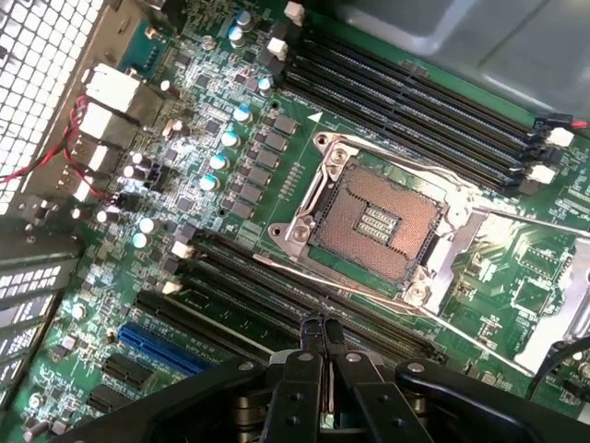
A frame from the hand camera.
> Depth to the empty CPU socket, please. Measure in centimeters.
19.6 cm.
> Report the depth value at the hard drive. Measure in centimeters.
I can't find the hard drive in this picture.
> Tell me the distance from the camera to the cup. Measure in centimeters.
The camera can't see the cup from here.
